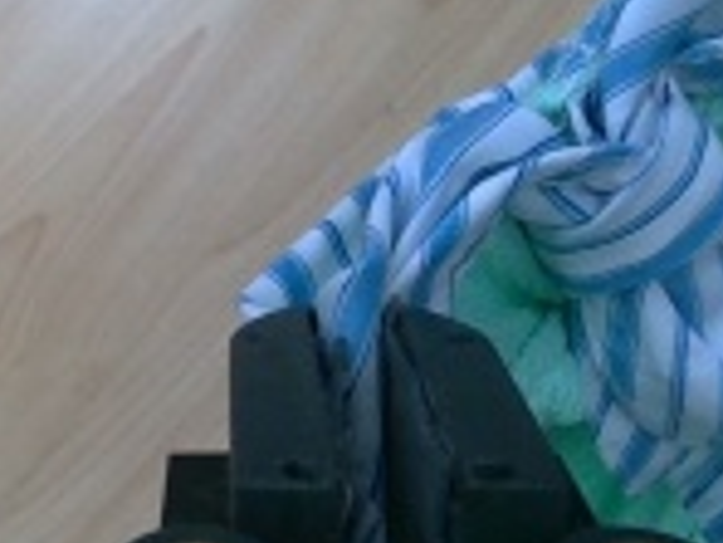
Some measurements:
Out of point 349,31 and point 344,388, which is closer in?
Answer:
That's point 344,388.
Out of point 632,256 and point 466,51, which is closer in?
Answer:
That's point 632,256.
What depth would a depth sensor at the camera report for point 158,242?
Answer:
Its depth is about 26.9 centimeters.
How far away from the viewer does point 534,36 sit?
Answer:
28.6 centimeters, roughly.
What's the camera's distance to point 217,154?
Answer:
28.1 centimeters from the camera.
